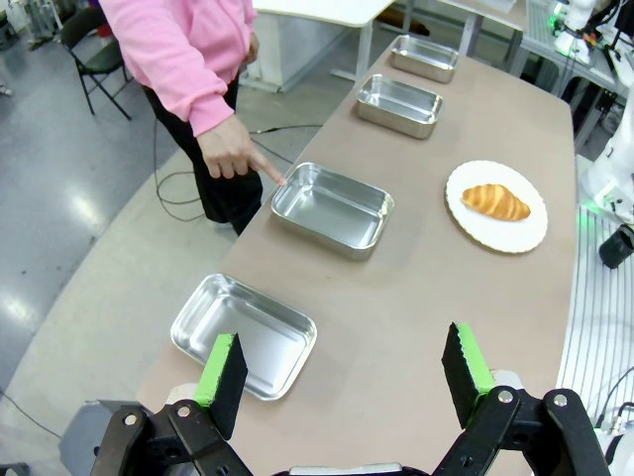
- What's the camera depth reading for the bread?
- 60.8 cm
